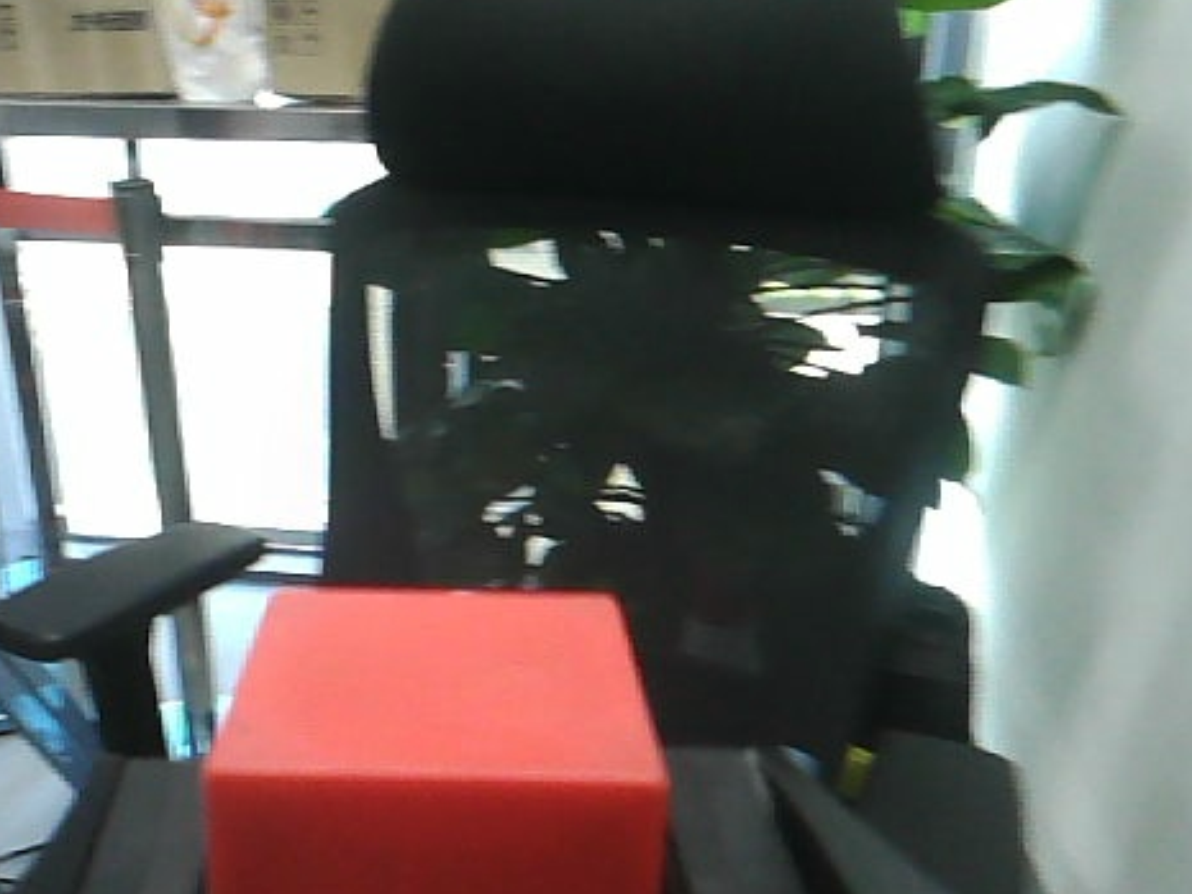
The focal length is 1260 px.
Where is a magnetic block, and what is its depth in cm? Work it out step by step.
Location: (434, 772)
Opposite edges: (209, 858), (663, 867)
Apparent size = sqrt((663 - 209)^2 + (867 - 858)^2) = 454 px
Physical size ≈ 3.1 cm
Distance from the camera = focal length * physical size / apparent size = 1260 * 3.1 / 454 = 8.6 cm
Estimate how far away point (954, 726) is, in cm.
103.6
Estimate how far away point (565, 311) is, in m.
0.921
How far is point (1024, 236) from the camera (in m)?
1.497
